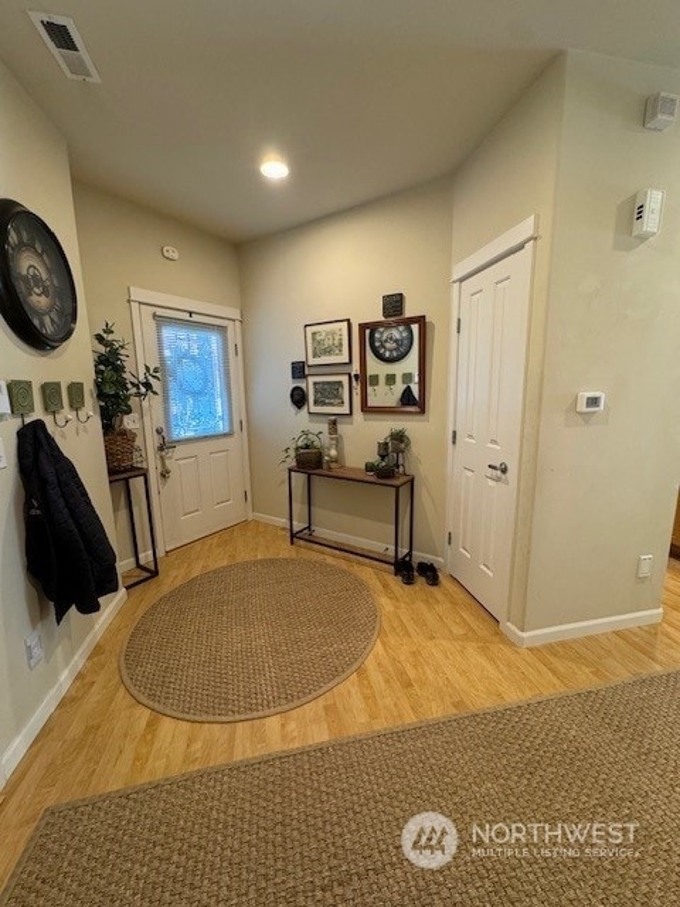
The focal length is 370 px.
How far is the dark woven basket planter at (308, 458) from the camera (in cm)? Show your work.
Opposite edges: (294, 459), (322, 459)
Actual span ≈ 24.0 cm
Apparent span = 322 − 294 = 28 px
Distance = focal length × actual span ÷ apparent span = 370 × 24.0 ÷ 28 = 317.1 cm
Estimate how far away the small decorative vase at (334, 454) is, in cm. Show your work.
Opposite edges: (332, 434), (333, 469)
Actual span ≈ 30.0 cm
Apparent span = √((333 − 332)² + (469 − 434)²) = 35 px
Distance = focal length × actual span ÷ apparent span = 370 × 30.0 ÷ 35 = 317.1 cm
